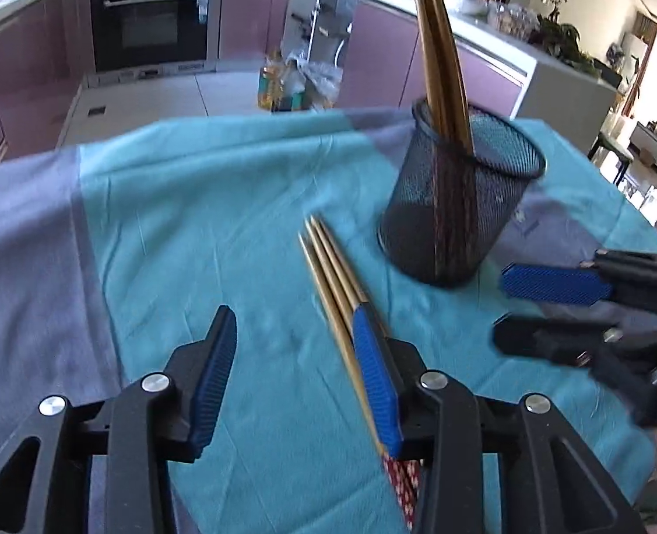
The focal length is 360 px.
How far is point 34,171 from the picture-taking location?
0.702ft

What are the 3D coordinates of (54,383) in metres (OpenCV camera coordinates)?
(-0.129, 0.061, 0.130)

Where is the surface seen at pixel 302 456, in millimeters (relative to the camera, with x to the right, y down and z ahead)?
(-9, 84, 144)

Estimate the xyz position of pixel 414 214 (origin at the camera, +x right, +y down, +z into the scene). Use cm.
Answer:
(5.3, -3.1, 21.4)

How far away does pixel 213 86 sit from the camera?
1841 millimetres

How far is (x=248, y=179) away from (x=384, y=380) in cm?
20.1

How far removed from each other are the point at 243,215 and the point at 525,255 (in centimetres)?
22.2

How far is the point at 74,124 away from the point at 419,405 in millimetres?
1991

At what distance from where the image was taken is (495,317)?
0.218 metres

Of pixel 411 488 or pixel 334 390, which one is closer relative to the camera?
pixel 411 488

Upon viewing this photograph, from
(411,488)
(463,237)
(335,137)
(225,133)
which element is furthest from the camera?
(335,137)

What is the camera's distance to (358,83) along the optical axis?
1254 millimetres

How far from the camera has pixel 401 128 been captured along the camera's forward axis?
35.2 cm

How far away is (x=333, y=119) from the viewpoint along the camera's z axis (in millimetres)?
325

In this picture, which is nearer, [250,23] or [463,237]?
[463,237]

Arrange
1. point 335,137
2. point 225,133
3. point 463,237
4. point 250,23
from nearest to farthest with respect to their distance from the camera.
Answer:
point 463,237
point 225,133
point 335,137
point 250,23

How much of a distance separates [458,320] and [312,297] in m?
0.091

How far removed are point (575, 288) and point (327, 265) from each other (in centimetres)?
14.1

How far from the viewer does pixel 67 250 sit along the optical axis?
0.569ft

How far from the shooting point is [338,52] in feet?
4.679

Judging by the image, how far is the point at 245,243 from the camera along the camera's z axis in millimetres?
216

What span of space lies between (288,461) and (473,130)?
226mm

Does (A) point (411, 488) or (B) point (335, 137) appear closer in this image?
(A) point (411, 488)
